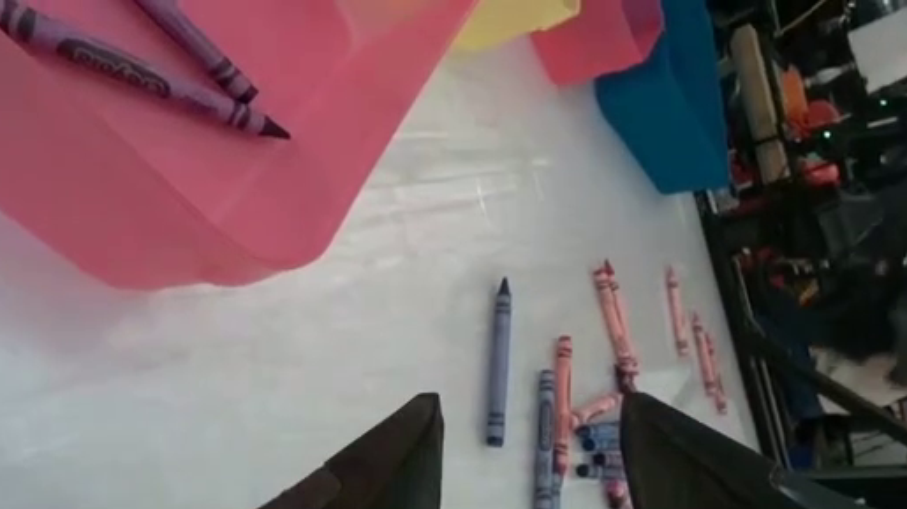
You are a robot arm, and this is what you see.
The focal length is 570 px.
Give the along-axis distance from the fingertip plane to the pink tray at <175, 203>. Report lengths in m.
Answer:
0.014 m
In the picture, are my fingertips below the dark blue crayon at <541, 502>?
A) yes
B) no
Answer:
B)
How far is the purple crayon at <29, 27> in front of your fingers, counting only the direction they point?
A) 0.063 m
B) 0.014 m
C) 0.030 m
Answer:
A)
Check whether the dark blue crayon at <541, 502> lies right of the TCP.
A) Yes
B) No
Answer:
A)
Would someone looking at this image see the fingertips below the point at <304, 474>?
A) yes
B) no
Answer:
B)
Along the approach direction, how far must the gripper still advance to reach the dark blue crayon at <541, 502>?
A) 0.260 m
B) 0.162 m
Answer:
B)
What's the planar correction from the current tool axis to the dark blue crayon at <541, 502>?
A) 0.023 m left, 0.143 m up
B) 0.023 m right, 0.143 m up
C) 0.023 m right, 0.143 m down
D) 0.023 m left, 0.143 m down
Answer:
C)
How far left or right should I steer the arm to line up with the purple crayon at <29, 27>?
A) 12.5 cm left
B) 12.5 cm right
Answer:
A)
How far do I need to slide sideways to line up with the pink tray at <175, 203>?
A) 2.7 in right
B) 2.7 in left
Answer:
B)
